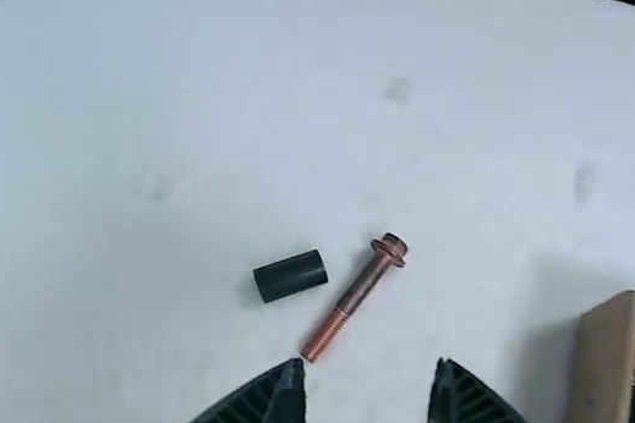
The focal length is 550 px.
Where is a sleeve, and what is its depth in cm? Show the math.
Pixel: (286, 276)
Endpoints: (257, 287), (323, 265)
Size in the image = √((323 - 257)² + (287 - 265)²) = 70 px
Actual size ≈ 3.4 cm
Distance from the camera = focal length · actual size / size in the image = 550 · 3.4 / 70 = 26.7 cm
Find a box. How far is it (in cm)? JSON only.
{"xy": [607, 378], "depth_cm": 22.8}
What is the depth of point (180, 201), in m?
0.29
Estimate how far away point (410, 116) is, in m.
0.30
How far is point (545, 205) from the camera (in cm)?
28.6
